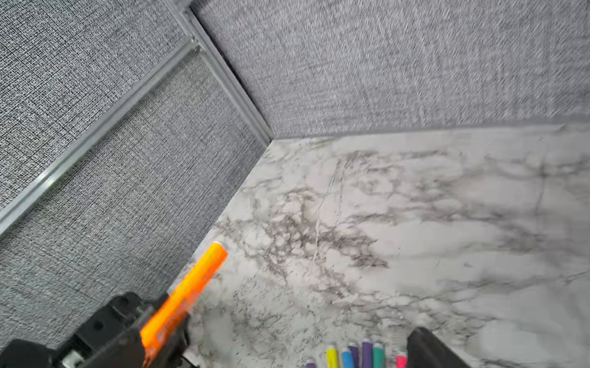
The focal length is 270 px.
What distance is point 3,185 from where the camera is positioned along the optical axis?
54.9cm

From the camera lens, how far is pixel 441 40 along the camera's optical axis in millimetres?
542

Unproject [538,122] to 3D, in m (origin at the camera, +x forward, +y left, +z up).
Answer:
(0.523, -0.435, 0.102)

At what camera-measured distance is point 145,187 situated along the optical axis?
29.74 inches

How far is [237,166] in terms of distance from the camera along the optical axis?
97.4 centimetres

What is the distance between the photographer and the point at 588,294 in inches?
13.23

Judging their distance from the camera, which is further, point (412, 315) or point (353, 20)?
point (353, 20)

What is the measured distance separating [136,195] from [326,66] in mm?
609

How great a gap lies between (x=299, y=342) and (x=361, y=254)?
0.599ft

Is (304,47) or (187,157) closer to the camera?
(304,47)

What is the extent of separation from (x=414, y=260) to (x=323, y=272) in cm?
16.4

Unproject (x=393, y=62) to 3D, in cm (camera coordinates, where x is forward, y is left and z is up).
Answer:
(61.8, -21.1, 24.7)

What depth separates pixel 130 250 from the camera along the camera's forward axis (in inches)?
28.76

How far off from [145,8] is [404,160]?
762 millimetres

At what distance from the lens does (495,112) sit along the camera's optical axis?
0.573 m

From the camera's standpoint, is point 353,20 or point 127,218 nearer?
point 353,20

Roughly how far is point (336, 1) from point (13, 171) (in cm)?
77.5

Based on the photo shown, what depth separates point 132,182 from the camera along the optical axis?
28.70 inches

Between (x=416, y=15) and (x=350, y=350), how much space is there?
0.557 meters

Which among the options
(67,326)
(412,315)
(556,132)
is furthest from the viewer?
(67,326)

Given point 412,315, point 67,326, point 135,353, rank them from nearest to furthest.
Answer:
point 135,353 < point 412,315 < point 67,326

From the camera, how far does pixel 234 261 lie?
2.221ft

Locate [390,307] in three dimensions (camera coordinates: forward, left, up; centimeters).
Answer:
(43.0, -14.7, -17.9)
